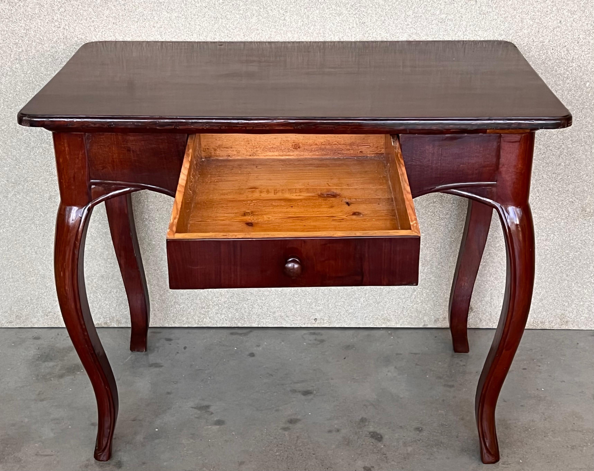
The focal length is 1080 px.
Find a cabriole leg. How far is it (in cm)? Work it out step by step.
Pixel: (130, 267)
Edges: (118, 197), (144, 350)
Size in pixels = sqrt((144 - 118)**2 + (350 - 197)**2) = 155 px
Real size ~ 38.7 cm
Depth = focal length * real size / size in pixels = 1080 * 38.7 / 155 = 269.7 cm
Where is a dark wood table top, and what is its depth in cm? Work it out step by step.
Pixel: (301, 87)
Edges: (18, 116), (551, 91)
Size in pixels = sqrt((551 - 18)**2 + (116 - 91)**2) = 534 px
Real size ~ 104.9 cm
Depth = focal length * real size / size in pixels = 1080 * 104.9 / 534 = 212.2 cm
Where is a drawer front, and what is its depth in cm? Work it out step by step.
Pixel: (293, 263)
Edges: (168, 265), (418, 259)
Size in pixels = sqrt((418 - 168)**2 + (265 - 259)**2) = 250 px
Real size ~ 43.9 cm
Depth = focal length * real size / size in pixels = 1080 * 43.9 / 250 = 189.6 cm
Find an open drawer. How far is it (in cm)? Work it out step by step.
Pixel: (291, 212)
Edges: (172, 214), (413, 212)
Size in pixels = sqrt((413 - 172)**2 + (214 - 212)**2) = 241 px
Real size ~ 46.0 cm
Depth = focal length * real size / size in pixels = 1080 * 46.0 / 241 = 206.1 cm
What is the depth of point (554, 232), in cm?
273.8
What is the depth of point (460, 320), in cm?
274.0
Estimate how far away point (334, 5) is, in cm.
246.2
